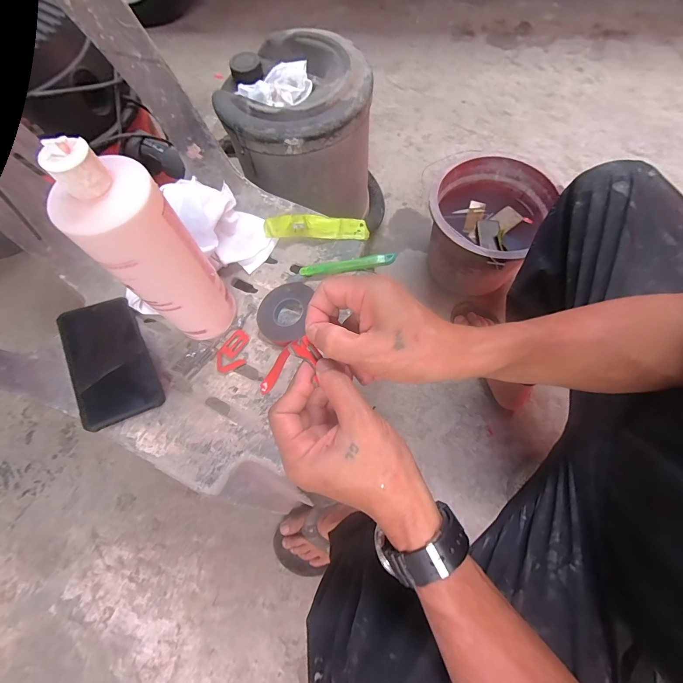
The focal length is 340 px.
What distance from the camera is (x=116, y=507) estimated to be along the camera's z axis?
2.323 feet

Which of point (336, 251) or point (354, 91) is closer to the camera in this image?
point (336, 251)

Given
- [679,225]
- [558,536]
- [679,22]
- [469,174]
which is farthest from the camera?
[679,22]

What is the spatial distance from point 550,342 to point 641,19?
1676 millimetres

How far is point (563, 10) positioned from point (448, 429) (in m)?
1.56

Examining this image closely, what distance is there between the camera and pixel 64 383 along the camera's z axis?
0.40 m

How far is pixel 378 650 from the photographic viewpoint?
262 mm

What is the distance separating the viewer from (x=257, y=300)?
465 mm

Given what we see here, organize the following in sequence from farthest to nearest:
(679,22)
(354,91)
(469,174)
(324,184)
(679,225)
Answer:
(679,22), (469,174), (324,184), (354,91), (679,225)

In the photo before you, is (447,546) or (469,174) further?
(469,174)

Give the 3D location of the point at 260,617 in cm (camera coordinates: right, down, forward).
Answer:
(-14.7, 50.4, 62.6)

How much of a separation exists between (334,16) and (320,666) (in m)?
1.80

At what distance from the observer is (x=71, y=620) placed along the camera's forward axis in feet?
2.08

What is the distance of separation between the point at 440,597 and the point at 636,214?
0.46m

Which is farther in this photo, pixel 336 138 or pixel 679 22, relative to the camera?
pixel 679 22

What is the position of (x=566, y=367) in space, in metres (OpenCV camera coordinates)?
(0.180, 0.020, 0.274)

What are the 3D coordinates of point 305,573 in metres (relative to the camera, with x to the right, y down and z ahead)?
(-0.067, 0.431, 0.637)

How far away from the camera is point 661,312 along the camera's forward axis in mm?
285

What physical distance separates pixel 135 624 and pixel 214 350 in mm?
591

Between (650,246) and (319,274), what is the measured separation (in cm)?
38.8

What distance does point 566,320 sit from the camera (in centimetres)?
28.1

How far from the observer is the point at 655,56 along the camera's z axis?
110.4cm

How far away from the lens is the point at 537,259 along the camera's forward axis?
0.51m
